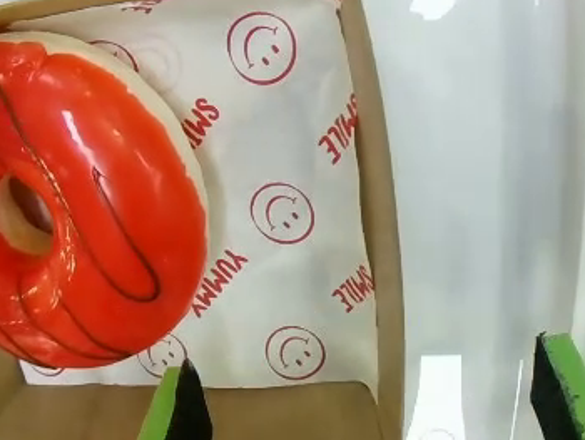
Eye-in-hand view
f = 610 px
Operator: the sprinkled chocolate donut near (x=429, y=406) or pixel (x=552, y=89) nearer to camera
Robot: sprinkled chocolate donut not found
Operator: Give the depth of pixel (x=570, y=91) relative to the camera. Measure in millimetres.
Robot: 129
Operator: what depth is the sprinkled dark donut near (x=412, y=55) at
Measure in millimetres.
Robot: not visible
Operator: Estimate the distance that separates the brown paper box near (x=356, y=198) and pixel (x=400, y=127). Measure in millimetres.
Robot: 22
